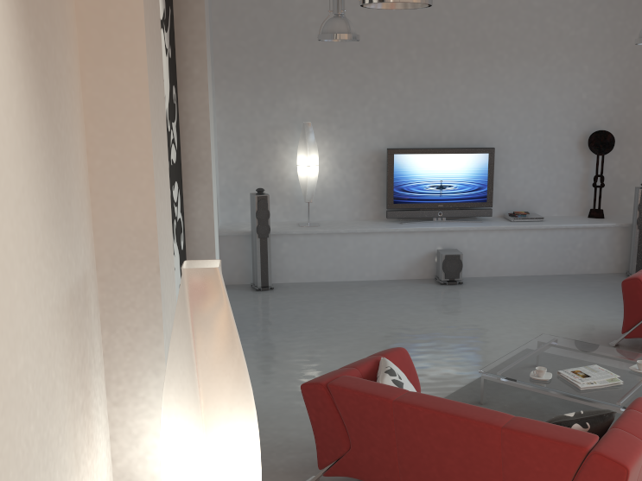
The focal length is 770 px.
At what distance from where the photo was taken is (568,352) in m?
5.82

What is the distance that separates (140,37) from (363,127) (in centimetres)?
730

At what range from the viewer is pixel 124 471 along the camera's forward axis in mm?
2663

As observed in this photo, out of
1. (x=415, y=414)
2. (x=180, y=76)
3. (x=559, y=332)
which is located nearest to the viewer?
(x=415, y=414)

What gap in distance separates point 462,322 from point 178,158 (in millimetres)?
3706

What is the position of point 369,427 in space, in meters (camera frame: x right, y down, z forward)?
(0.26, 1.00, 4.03)

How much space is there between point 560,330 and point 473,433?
400 centimetres

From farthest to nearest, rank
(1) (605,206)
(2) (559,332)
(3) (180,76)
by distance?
1. (1) (605,206)
2. (2) (559,332)
3. (3) (180,76)

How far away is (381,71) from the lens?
31.1ft

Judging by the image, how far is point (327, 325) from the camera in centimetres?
759

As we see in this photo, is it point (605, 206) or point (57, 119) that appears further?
point (605, 206)

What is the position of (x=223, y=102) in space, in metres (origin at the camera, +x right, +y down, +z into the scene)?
(-1.17, -1.66, 9.40)

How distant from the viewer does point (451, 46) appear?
31.1 feet

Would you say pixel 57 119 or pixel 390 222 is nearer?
pixel 57 119

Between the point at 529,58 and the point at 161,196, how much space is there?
26.0 feet

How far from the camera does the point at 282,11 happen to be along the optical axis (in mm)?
9247

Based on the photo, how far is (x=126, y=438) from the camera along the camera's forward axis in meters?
2.64

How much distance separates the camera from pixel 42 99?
198cm

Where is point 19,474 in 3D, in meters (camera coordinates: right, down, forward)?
(-0.65, 0.51, 1.69)

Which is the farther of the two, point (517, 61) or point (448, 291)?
point (517, 61)

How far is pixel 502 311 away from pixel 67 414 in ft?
21.0

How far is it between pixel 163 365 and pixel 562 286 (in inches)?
283

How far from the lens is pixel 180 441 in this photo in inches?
92.0
